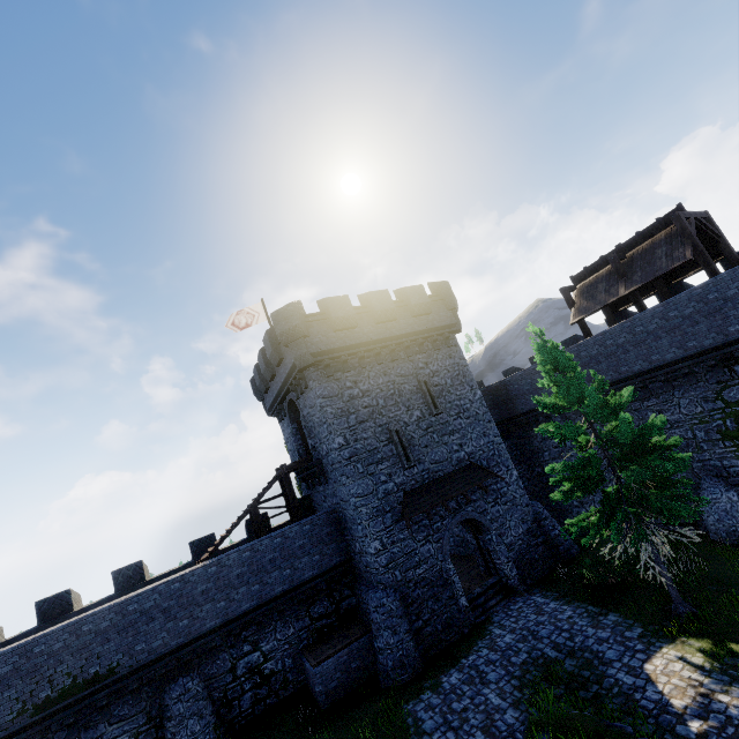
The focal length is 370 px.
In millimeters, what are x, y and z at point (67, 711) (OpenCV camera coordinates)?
(-11026, 12501, 13492)

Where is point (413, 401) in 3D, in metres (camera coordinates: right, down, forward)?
(2.43, 1.73, 20.16)

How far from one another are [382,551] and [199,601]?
8.21 m

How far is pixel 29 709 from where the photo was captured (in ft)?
43.0

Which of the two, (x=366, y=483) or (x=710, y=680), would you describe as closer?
(x=710, y=680)

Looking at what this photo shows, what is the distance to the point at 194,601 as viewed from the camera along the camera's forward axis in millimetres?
15961

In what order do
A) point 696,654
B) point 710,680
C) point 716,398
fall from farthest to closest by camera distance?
point 716,398 → point 696,654 → point 710,680

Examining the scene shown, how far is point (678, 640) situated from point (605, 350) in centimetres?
1248

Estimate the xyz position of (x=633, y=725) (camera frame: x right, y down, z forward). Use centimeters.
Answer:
(660, 891, 924)

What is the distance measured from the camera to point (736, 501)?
15852 mm

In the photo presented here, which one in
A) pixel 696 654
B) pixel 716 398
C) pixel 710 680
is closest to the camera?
pixel 710 680

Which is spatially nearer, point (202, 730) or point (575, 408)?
point (575, 408)

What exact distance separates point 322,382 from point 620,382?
50.0ft

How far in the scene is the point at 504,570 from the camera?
1878 centimetres

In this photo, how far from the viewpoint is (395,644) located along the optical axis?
1495 cm

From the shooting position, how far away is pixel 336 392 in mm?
18609

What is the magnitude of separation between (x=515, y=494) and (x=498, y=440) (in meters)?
3.05

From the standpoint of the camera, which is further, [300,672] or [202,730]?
[300,672]

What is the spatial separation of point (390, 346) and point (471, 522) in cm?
1035

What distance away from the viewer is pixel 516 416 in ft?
82.7

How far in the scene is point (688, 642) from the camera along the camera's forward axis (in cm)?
1105

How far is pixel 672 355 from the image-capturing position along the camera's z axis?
16.7 metres

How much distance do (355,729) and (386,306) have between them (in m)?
17.7
